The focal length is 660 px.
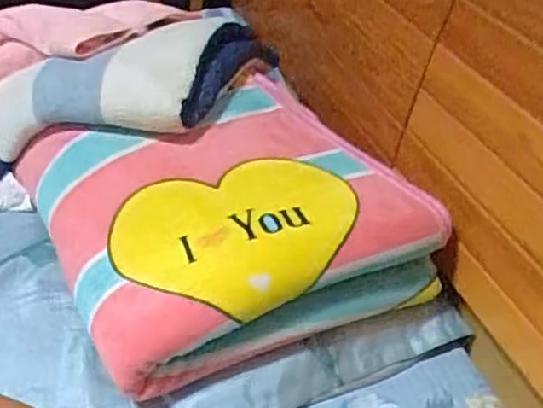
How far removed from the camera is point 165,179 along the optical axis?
31.92 inches

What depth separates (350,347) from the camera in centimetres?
73.9

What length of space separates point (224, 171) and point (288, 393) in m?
0.272

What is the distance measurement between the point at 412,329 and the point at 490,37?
0.355 meters

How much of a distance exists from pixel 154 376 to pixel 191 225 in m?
0.173

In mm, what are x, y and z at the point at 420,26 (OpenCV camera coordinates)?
(202, -242, 924)

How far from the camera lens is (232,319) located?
646mm

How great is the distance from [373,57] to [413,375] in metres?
0.459

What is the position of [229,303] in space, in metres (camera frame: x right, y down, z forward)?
(-0.042, 0.098, 0.642)

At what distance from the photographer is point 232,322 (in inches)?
25.45

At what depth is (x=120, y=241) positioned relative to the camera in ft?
2.377

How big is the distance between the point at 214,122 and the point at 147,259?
9.29 inches

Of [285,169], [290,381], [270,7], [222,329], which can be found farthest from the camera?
[270,7]

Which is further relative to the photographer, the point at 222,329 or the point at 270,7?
the point at 270,7

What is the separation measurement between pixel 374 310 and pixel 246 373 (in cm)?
16.4

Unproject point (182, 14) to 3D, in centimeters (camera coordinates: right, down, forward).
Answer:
(-13.8, -29.3, 102.2)

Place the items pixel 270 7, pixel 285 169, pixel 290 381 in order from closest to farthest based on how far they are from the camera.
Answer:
pixel 290 381, pixel 285 169, pixel 270 7

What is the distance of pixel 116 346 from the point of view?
63.7 centimetres

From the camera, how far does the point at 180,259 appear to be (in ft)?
2.288

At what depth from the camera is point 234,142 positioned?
0.842m

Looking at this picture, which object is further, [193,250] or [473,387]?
[473,387]

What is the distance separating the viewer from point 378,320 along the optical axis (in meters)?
0.753
